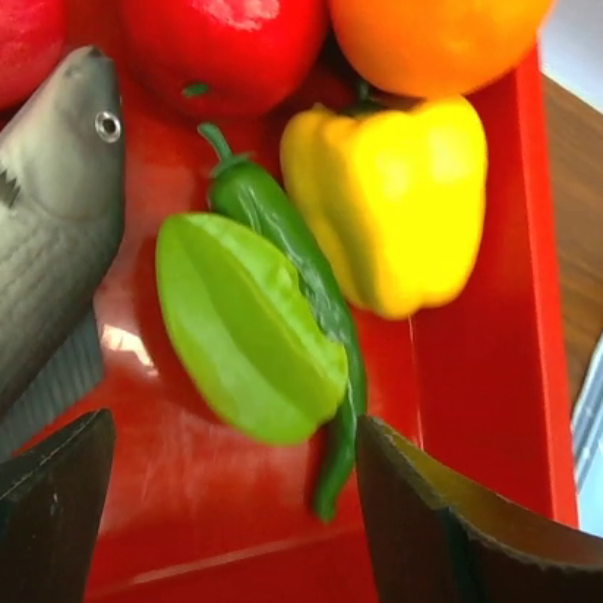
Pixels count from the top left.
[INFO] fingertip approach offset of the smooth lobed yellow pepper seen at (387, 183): 10.0 cm
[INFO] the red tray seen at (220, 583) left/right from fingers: left 1.0 cm
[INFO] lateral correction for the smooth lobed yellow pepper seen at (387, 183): right
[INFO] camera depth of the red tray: 23.5 cm
